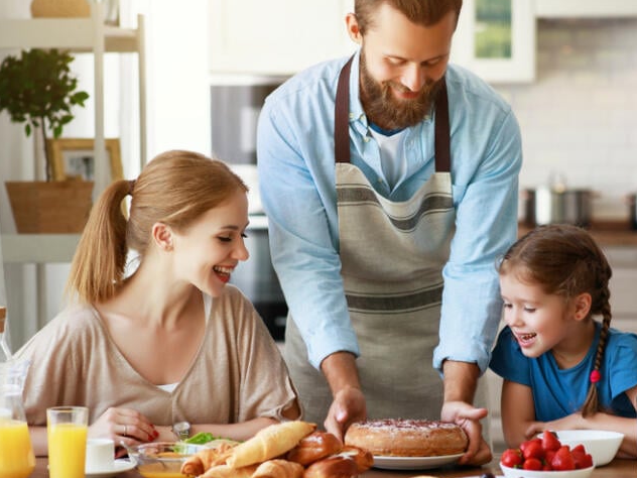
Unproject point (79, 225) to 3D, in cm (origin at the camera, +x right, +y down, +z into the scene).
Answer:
(-58, -3, 299)

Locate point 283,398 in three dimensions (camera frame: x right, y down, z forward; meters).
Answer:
(-0.06, 0.28, 2.19)

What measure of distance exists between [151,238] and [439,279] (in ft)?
2.03

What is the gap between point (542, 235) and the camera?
90.8 inches

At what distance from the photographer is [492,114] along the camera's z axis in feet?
7.80

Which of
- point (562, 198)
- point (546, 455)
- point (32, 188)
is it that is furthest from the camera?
point (562, 198)

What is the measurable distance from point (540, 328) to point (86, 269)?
0.83m

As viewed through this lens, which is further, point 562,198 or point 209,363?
point 562,198

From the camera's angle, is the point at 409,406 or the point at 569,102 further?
the point at 569,102

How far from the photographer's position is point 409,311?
248 centimetres

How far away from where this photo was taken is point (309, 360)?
235 centimetres

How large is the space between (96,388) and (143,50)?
4.15ft

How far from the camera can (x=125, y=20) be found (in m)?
3.14

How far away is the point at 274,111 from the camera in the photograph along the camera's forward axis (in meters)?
2.38

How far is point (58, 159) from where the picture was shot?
2999mm

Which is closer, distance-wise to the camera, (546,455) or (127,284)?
(546,455)

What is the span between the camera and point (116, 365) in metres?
2.12

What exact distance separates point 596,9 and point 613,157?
0.74 meters

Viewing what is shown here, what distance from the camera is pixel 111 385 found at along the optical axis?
2.12 m

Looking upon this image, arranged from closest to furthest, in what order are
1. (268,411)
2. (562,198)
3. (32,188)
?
1. (268,411)
2. (32,188)
3. (562,198)

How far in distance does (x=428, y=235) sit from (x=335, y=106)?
318mm

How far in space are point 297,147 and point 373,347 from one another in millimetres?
437

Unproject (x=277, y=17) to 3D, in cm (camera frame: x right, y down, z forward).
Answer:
(-17, -93, 515)
